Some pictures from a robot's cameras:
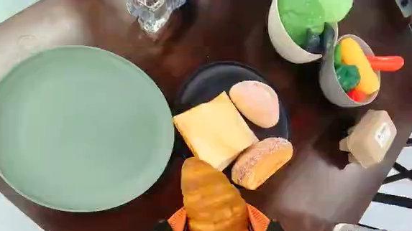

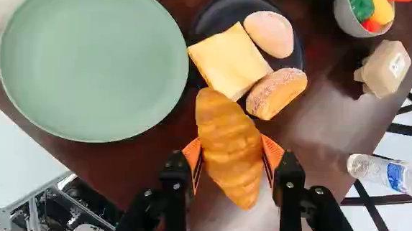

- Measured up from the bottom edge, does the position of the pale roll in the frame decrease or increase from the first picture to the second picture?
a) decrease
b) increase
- b) increase
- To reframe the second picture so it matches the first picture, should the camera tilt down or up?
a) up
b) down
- a) up
